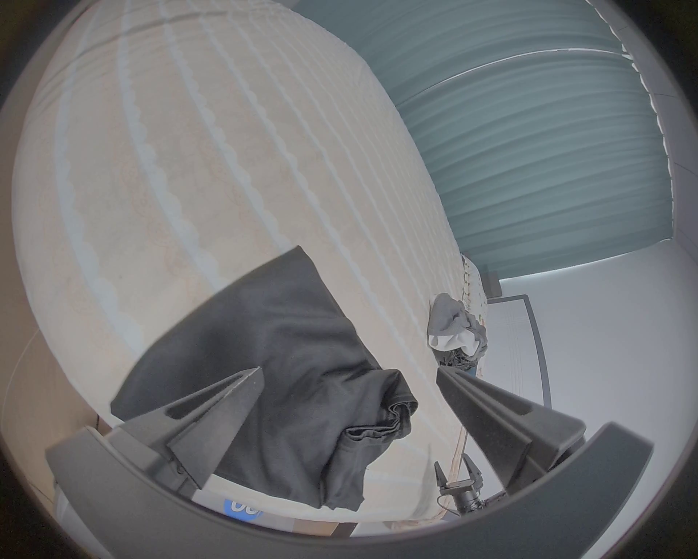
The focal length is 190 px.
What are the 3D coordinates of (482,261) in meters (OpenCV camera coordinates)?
(1.244, -0.164, 1.520)

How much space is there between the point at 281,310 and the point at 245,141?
0.19 m

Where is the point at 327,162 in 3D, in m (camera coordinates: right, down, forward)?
(-0.033, -0.185, 0.267)

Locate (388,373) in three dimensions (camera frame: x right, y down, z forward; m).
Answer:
(0.056, 0.134, 0.249)

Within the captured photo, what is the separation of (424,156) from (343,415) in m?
1.66

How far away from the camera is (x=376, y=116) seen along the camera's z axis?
1.718 feet

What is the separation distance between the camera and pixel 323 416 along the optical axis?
16.2 centimetres

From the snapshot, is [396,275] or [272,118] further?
[396,275]

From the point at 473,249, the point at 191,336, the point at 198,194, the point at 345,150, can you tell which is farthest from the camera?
the point at 473,249

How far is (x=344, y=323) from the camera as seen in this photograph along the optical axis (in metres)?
0.21

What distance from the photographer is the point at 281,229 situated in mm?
189

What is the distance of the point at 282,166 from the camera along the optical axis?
200mm

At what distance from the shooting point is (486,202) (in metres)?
1.22

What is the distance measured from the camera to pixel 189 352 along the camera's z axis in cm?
10.1

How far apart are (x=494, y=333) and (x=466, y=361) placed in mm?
870

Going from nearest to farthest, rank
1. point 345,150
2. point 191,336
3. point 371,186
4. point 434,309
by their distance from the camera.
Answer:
point 191,336 < point 345,150 < point 371,186 < point 434,309

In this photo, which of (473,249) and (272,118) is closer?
(272,118)

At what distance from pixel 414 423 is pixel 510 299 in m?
1.40

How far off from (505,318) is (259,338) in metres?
1.53

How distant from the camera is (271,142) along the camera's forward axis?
0.19 m

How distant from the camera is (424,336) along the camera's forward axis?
43.2 cm

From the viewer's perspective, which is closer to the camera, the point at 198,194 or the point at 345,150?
the point at 198,194

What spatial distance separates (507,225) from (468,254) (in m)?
0.43
